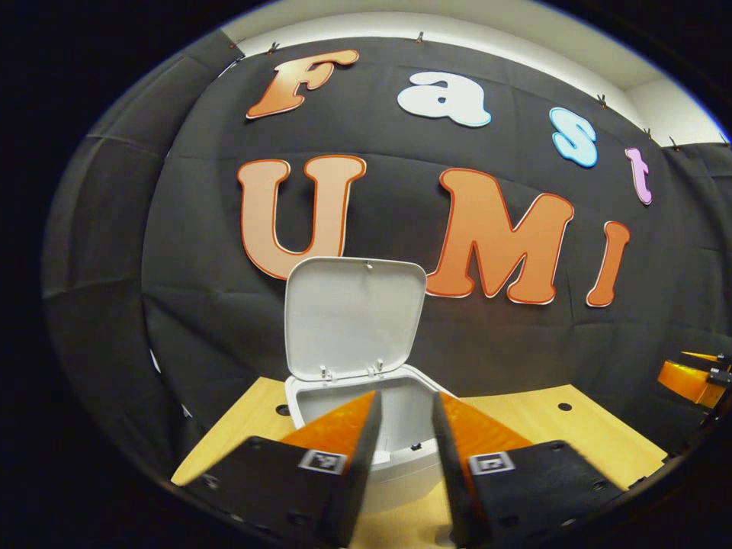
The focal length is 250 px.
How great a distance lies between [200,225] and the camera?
0.518 metres

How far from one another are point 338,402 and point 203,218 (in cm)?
57.5

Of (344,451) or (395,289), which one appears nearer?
(344,451)

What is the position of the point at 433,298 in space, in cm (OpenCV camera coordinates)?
(15.1, 6.1, 53.2)

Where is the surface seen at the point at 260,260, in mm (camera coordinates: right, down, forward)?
(-253, -39, 544)

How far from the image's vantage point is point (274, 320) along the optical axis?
0.598 meters

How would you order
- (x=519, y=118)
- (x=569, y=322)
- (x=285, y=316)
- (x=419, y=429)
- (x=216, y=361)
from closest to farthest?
1. (x=285, y=316)
2. (x=419, y=429)
3. (x=519, y=118)
4. (x=569, y=322)
5. (x=216, y=361)

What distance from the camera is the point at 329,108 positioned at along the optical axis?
0.462 meters

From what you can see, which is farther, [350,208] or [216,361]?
[216,361]

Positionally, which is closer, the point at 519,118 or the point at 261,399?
the point at 519,118

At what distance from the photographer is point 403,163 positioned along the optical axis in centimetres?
47.2

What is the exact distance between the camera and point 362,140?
470 millimetres

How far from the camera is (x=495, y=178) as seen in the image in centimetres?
46.1

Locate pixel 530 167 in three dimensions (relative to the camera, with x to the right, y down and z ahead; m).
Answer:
(0.390, -0.312, 0.449)

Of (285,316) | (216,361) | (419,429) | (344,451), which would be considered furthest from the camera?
(216,361)

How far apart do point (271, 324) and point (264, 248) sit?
22.5 cm

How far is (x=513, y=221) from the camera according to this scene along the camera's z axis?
0.479 metres

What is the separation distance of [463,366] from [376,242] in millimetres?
434

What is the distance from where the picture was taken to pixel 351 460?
0.066m

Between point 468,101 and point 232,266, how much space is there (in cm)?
75.1

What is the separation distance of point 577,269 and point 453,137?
51.7 centimetres

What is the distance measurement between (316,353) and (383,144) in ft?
1.585

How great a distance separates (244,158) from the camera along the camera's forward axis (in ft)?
1.635
